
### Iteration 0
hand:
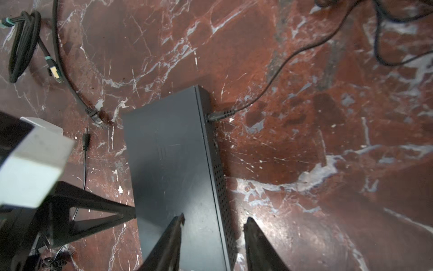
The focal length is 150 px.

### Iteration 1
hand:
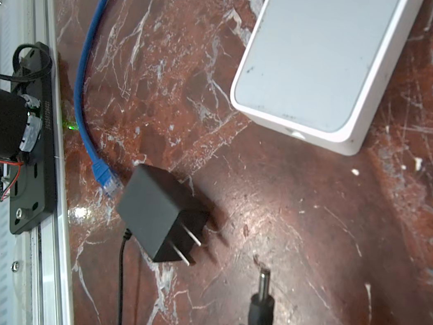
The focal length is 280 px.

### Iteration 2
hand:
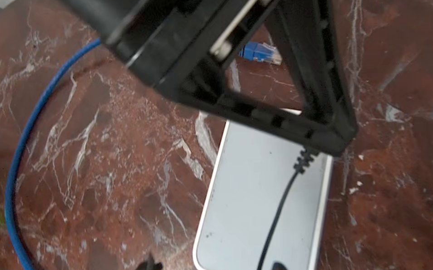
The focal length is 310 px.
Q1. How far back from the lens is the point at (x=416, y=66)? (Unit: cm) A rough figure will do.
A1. It's 20 centimeters away.

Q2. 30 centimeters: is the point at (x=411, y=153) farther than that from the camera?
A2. no

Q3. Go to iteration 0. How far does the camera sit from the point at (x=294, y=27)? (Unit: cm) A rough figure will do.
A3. About 13 centimeters from the camera.

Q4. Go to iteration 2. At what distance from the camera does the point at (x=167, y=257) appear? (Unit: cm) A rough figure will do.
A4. About 22 centimeters.

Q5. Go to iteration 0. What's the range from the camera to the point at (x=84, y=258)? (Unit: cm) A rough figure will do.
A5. Its depth is about 25 centimeters.

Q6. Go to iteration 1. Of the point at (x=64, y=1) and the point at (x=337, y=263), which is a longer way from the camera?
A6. Probably the point at (x=64, y=1).

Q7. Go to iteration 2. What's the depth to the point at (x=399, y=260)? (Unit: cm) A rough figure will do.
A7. The point at (x=399, y=260) sits about 18 centimeters away.

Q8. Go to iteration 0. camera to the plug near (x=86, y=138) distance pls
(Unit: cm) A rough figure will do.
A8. It's 24 centimeters away.

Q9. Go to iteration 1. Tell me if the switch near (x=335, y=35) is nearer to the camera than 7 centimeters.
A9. no

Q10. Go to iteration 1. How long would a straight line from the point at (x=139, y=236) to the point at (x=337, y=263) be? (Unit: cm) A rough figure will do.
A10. About 11 centimeters, straight-line.

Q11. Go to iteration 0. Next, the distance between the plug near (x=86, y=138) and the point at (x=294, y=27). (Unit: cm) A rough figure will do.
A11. That's roughly 30 centimeters.

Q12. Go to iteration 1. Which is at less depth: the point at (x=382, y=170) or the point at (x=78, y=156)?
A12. The closer one is the point at (x=382, y=170).

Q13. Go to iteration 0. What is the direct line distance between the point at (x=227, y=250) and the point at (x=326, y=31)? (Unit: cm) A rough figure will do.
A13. My estimate is 19 centimeters.

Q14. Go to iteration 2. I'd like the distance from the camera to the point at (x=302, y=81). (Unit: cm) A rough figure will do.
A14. It's about 13 centimeters away.

